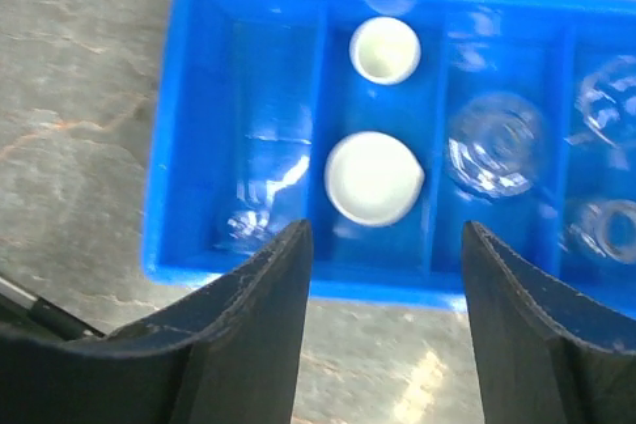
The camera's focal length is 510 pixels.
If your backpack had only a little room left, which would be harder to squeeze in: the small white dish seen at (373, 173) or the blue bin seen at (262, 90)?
The blue bin.
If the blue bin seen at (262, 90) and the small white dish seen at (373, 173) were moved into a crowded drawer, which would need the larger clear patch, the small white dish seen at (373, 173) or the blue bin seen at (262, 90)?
The blue bin.
